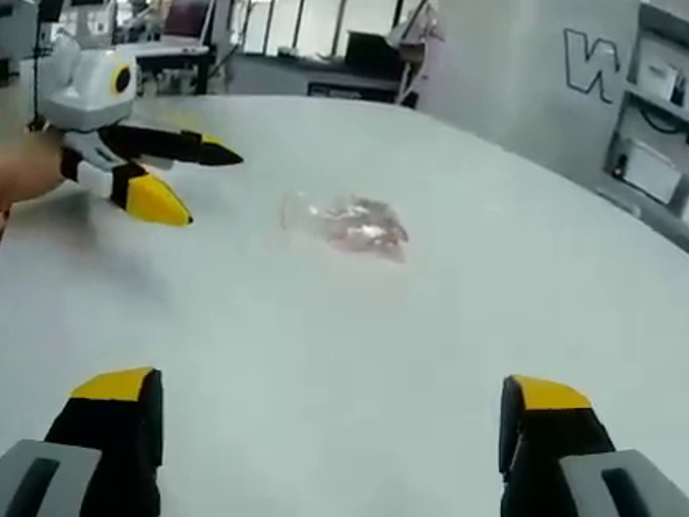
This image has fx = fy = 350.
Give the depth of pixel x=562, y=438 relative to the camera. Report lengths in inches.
That's 2.8 in.
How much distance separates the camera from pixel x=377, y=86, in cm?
Somewhere near 274.4 cm.
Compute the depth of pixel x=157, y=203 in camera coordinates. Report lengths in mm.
206 mm from the camera.
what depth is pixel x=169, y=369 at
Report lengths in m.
About 0.172 m.
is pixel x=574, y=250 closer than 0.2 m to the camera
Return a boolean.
False
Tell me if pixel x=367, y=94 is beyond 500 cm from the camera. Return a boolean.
False
